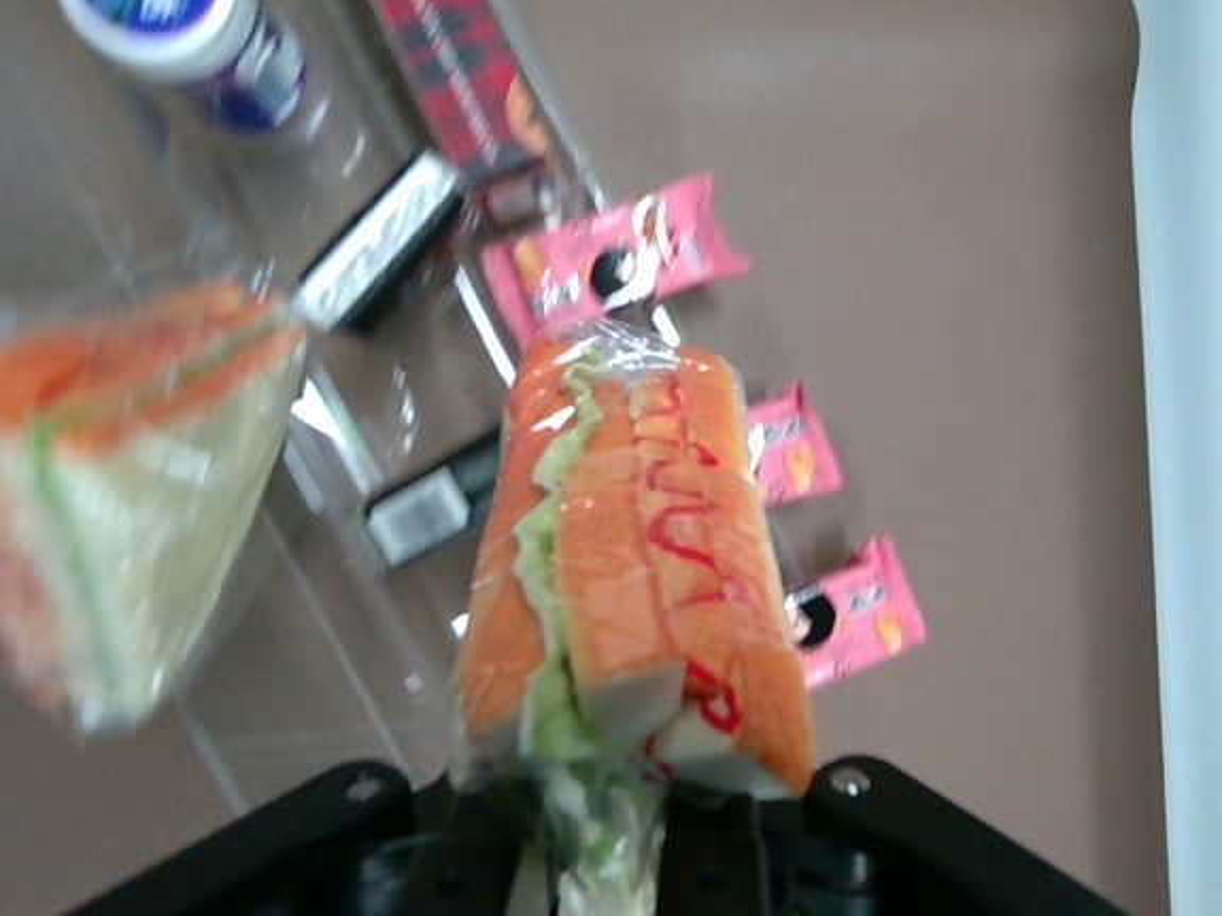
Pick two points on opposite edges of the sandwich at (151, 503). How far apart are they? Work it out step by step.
True size ≈ 13.5 cm
Endpoints: (151, 300), (151, 708)
Apparent size = 708 − 300 = 408 px
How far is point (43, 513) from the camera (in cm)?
19.3
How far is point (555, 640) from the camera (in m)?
0.104
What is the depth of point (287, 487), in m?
0.430
